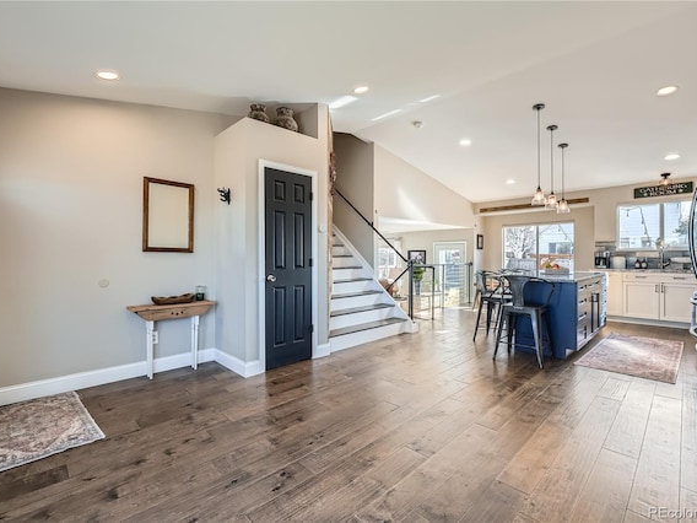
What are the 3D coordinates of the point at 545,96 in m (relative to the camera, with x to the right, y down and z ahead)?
(2.39, -2.01, 4.38)

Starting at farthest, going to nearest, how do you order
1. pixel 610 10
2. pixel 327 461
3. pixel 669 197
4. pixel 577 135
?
pixel 669 197 > pixel 577 135 > pixel 610 10 > pixel 327 461

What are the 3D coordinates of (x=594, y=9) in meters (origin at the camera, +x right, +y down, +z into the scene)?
(1.84, -1.89, 2.71)

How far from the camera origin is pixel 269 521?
162 cm

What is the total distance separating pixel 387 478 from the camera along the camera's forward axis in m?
1.96

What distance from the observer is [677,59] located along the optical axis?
354 centimetres

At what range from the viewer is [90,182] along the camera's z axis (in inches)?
125

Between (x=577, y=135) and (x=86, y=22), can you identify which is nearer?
(x=86, y=22)

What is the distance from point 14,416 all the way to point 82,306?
0.96 m

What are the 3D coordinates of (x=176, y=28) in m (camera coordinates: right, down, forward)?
(-1.17, -1.58, 2.34)

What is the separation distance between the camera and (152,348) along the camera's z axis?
3520 millimetres

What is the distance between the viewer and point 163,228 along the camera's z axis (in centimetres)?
362

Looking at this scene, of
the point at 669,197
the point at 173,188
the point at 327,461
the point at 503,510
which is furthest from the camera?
the point at 669,197

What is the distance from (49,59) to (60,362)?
2.49 metres

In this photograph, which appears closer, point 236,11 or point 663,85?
point 236,11

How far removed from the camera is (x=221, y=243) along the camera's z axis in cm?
391

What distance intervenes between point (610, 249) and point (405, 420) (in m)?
6.60

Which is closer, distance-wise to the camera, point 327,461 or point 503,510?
point 503,510

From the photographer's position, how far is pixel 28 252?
2884 mm

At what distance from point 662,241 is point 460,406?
20.6 ft

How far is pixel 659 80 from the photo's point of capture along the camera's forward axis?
12.7ft

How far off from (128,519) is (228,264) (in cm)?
248

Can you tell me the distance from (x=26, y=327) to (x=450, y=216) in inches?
298
